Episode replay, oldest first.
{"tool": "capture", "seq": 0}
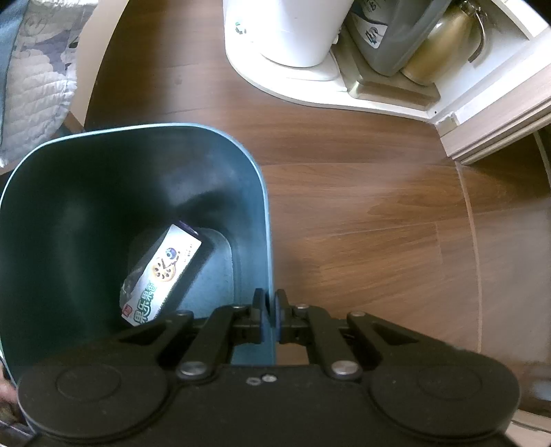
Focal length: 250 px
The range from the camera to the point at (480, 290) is 48.1 centimeters.
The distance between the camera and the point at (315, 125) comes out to 45.3 centimeters.
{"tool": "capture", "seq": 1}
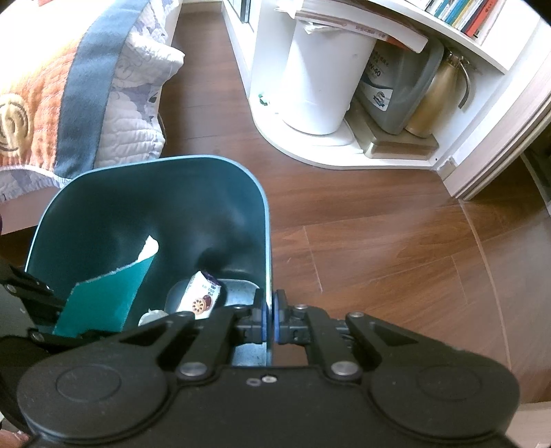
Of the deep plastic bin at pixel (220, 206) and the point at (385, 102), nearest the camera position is the deep plastic bin at pixel (220, 206).
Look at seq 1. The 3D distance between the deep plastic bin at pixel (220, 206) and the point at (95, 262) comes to 13.4 centimeters.
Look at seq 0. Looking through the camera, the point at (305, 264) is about 41.1 centimeters away.
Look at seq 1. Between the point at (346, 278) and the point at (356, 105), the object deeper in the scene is the point at (356, 105).
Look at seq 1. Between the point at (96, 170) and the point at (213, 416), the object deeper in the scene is the point at (96, 170).
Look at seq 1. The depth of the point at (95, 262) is 19.7 centimeters.
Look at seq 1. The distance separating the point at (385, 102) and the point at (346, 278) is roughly 40.9 centimeters.
